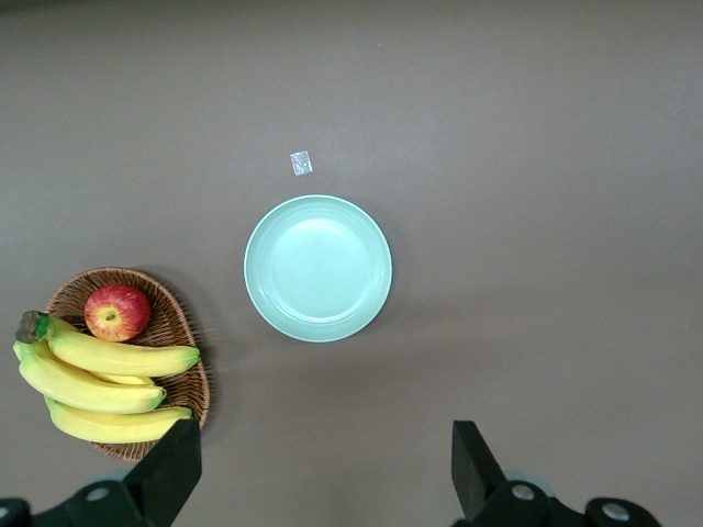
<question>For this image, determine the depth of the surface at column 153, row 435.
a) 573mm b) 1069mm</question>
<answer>a</answer>
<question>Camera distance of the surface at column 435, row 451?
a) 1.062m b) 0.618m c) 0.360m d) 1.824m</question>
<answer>b</answer>
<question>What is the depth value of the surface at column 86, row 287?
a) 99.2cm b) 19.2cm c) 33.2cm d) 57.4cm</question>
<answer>d</answer>
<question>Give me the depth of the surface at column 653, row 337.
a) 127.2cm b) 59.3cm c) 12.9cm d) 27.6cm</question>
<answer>b</answer>
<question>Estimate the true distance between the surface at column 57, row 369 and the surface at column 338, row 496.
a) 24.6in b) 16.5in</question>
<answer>b</answer>
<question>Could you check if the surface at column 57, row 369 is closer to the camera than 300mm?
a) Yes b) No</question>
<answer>b</answer>
